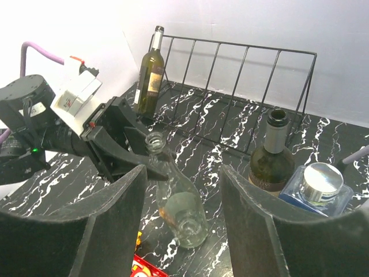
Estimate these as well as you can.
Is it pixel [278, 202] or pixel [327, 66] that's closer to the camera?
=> pixel [278, 202]
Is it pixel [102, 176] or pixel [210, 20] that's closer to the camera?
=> pixel [102, 176]
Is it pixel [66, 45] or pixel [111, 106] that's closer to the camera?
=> pixel [111, 106]
